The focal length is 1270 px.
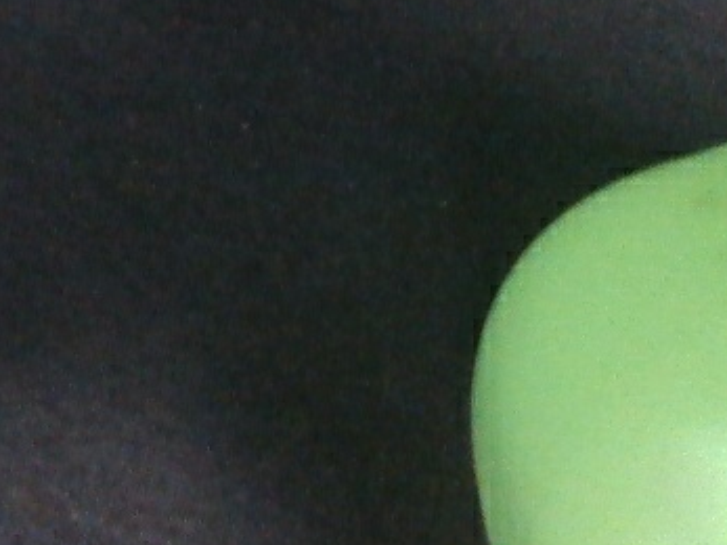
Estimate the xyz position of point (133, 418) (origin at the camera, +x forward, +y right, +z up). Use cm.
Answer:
(15.3, -2.8, -1.7)

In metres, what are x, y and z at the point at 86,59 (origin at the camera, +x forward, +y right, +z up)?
(0.153, -0.033, 0.026)

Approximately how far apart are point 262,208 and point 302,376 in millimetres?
21

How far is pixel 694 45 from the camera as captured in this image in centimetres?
15.1

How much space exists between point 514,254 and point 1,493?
0.222ft

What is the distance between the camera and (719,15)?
15.1cm

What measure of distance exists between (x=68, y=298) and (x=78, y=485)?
2.2 centimetres

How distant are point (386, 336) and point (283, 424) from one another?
0.016 m

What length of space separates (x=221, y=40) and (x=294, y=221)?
0.023m

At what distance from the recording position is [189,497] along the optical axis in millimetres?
153

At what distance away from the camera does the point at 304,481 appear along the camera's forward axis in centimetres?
15.3

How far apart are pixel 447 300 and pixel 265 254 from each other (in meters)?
0.023

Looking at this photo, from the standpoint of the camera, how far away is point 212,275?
153 mm

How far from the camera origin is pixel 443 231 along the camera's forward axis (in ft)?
0.498

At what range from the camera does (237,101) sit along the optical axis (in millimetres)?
152

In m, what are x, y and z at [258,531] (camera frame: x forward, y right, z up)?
(0.153, -0.013, -0.031)

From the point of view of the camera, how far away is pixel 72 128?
6.02 inches

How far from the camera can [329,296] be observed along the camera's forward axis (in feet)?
0.500
